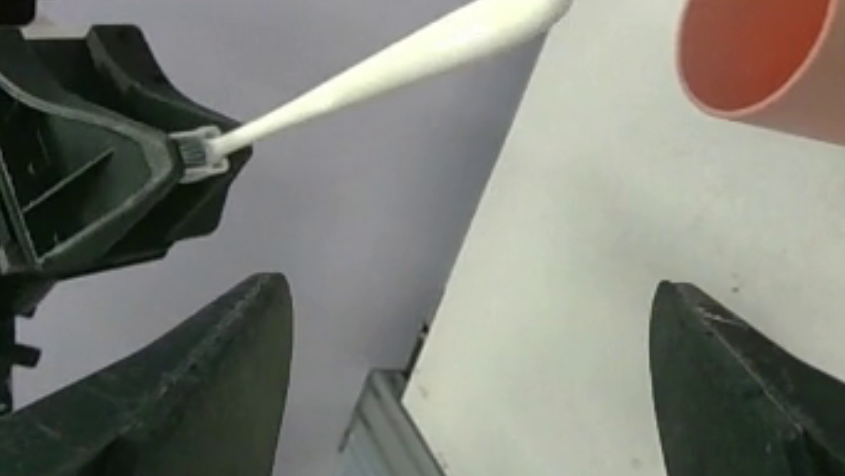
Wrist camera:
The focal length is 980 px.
From the wrist camera, does the white toothbrush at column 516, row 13 show up left or right of the gripper?
Answer:
right
How far forward until the jaws are level with the white toothbrush?
Answer:
~0.108m
